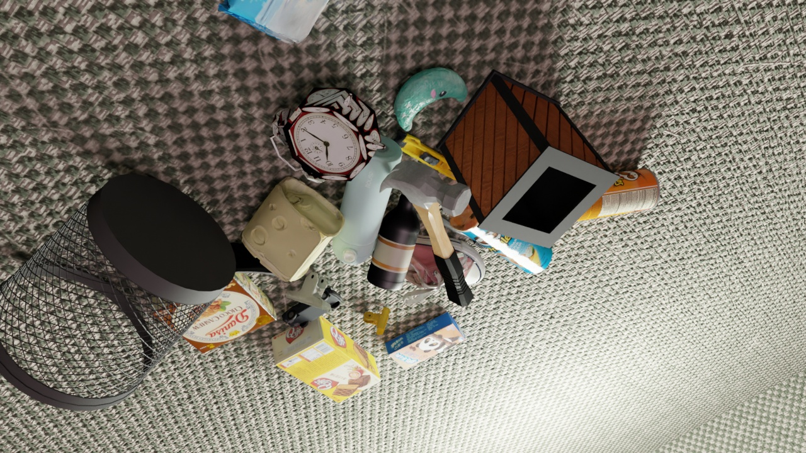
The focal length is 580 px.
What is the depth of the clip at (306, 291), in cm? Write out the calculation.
Edges: (285, 293), (331, 308)
Actual size across the view ≈ 8.2 cm
Size in pixels = √((331 − 285)² + (308 − 293)²) = 48 px
Depth = focal length × actual size / size in pixels = 580 × 8.2 / 48 = 99.1 cm
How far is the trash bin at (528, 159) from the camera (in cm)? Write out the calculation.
Edges: (463, 109), (576, 222)
Actual size across the view ≈ 22.1 cm
Size in pixels = √((576 − 463)² + (222 − 109)²) = 160 px
Depth = focal length × actual size / size in pixels = 580 × 22.1 / 160 = 80.1 cm
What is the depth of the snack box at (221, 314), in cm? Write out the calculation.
Edges: (171, 328), (258, 287)
Actual size across the view ≈ 15.9 cm
Size in pixels = √((258 − 171)² + (328 − 287)²) = 96 px
Depth = focal length × actual size / size in pixels = 580 × 15.9 / 96 = 96.1 cm
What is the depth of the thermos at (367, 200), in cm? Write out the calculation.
Edges: (385, 136), (345, 263)
Actual size across the view ≈ 19.7 cm
Size in pixels = √((385 − 345)² + (263 − 136)²) = 133 px
Depth = focal length × actual size / size in pixels = 580 × 19.7 / 133 = 85.9 cm
